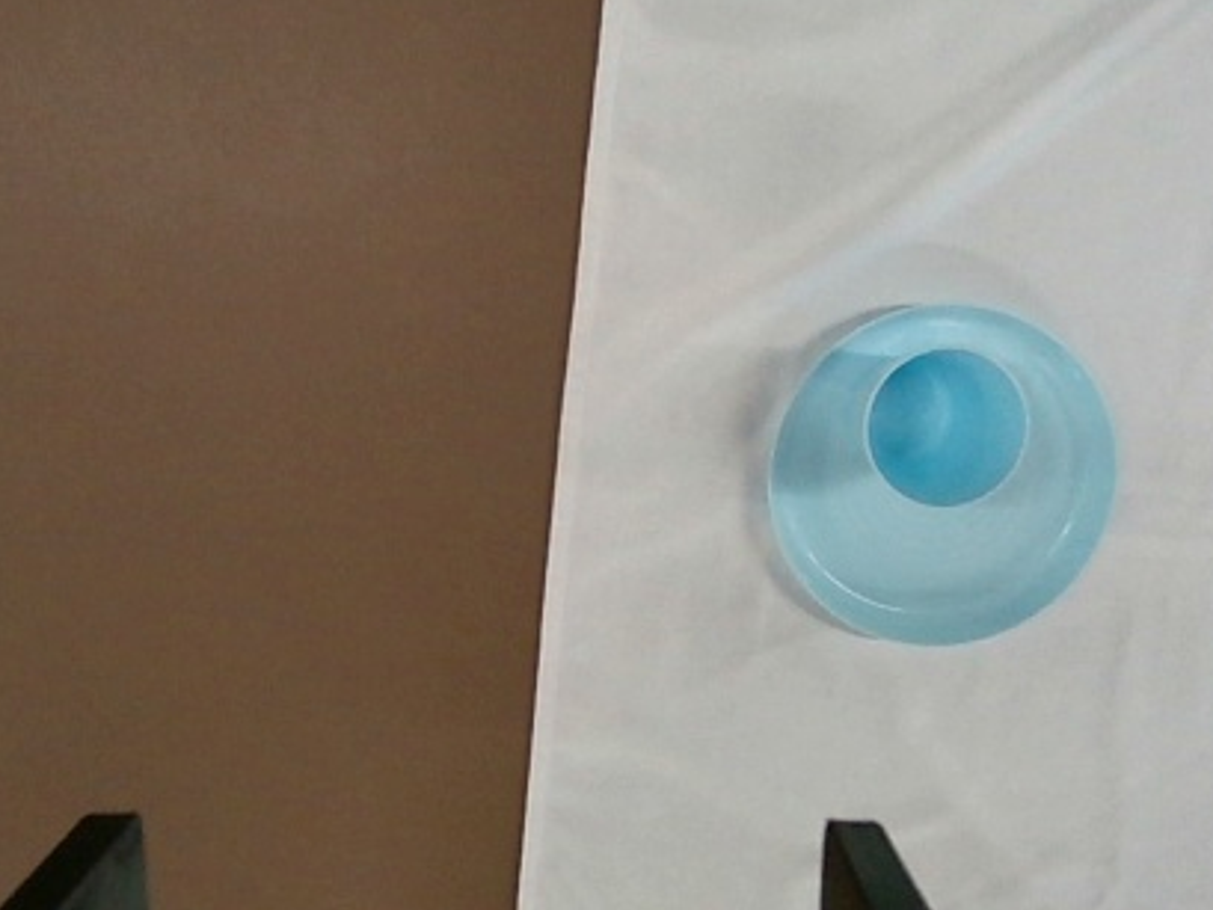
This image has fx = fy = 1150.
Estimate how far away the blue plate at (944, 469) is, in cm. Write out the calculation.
Actual size ≈ 18.5 cm
Edges: (769, 475), (1113, 475)
Apparent size = 1113 - 769 = 344 px
Distance = focal length · actual size / apparent size = 1150 · 18.5 / 344 = 61.8 cm
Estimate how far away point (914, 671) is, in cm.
63.5
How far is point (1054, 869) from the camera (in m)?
0.653
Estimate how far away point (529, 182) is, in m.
0.595
